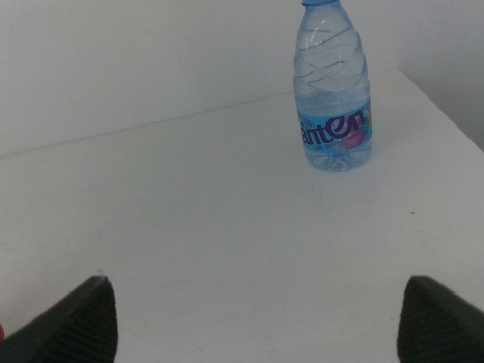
[request] Looking at this photo, what's the depth of the bottle at pixel (331,79)?
(A) 0.118m
(B) 0.712m
(C) 0.392m
(D) 0.215m
[reply] (C)
[request] Up or down, in the image from the gripper's camera, to point the fingers at the bottle at pixel (331,79)?
(A) down
(B) up
[reply] (B)
[request] how much do we shift the wrist sideways to center the fingers on the bottle at pixel (331,79)
(A) 0.075m right
(B) 0.075m left
[reply] (A)
